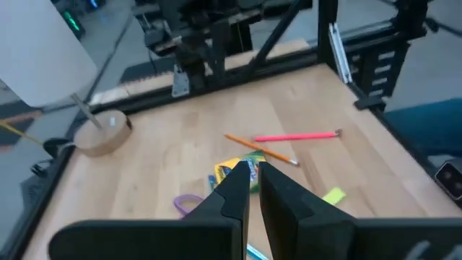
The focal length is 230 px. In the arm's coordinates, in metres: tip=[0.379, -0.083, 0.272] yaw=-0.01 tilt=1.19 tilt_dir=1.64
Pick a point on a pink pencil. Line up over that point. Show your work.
Pink pencil: at (310, 136)
Where the gripper would land: below the image
Gap right in the image ≈ 0.097 m
Gap up in the image ≈ 0.280 m
Image right, in the arm's axes = (cos(yaw), sin(yaw)) = (cos(-0.01), sin(-0.01)) = (1.000, -0.010)
Image up, in the arm's axes = (-sin(yaw), cos(yaw)) = (0.010, 1.000)
Move = gap right · image right + gap up · image up = 0.097 · (1.000, -0.010) + 0.280 · (0.010, 1.000) = (0.100, 0.279) m
New position = tip + move = (0.379, -0.083) + (0.100, 0.279) = (0.479, 0.196) m
Distance to move = √(0.100² + 0.279²) = 0.296 m
Already lined up (within 0.02 m)? 0.296 ≥ 0.02, so no
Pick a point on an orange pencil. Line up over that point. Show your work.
Orange pencil: at (236, 139)
Where the gripper would land: below the image
Gap right in the image ≈ -0.058 m
Gap up in the image ≈ 0.301 m
Image right, in the arm's axes = (cos(yaw), sin(yaw)) = (cos(-0.01), sin(-0.01)) = (1.000, -0.010)
Image up, in the arm's axes = (-sin(yaw), cos(yaw)) = (0.010, 1.000)
Move = gap right · image right + gap up · image up = -0.058 · (1.000, -0.010) + 0.301 · (0.010, 1.000) = (-0.055, 0.302) m
New position = tip + move = (0.379, -0.083) + (-0.055, 0.302) = (0.324, 0.219) m
Distance to move = √((-0.055)² + 0.302²) = 0.307 m
Already lined up (within 0.02 m)? 0.307 ≥ 0.02, so no
